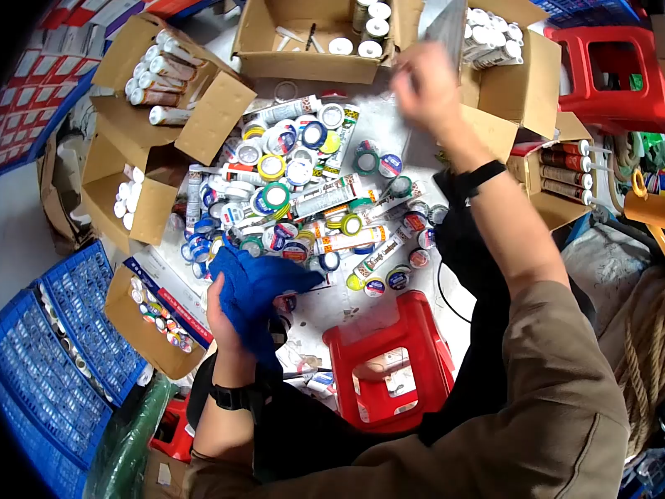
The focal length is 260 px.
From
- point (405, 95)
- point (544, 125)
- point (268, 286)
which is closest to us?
point (405, 95)

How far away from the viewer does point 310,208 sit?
655mm

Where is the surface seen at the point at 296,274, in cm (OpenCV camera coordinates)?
(-5.1, 3.5, 35.9)

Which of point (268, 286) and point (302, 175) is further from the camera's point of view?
point (302, 175)

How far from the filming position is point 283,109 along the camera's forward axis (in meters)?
0.558

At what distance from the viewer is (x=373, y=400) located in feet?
3.090

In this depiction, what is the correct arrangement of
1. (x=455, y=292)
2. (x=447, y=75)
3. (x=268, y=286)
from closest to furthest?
(x=447, y=75) < (x=268, y=286) < (x=455, y=292)

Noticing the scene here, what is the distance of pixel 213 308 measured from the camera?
0.995ft

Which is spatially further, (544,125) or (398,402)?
(398,402)

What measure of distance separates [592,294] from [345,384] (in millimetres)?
802

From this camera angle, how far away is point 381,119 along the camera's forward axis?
0.638 m

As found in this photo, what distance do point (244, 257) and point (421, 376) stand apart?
0.535 meters

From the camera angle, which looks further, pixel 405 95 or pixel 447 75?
pixel 405 95

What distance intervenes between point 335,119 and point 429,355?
0.689 m

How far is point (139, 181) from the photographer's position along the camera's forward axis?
1.651ft

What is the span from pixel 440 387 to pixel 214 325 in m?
0.556

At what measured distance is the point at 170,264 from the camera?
33.24 inches

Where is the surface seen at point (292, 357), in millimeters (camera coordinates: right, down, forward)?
(-174, 444, 984)

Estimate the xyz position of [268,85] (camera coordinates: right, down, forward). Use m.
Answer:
(-0.188, -0.447, 0.587)

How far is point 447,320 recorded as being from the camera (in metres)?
0.924

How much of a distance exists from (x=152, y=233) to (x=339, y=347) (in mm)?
679

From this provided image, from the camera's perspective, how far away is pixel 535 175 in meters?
0.655

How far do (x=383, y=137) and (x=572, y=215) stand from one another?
24.40 inches
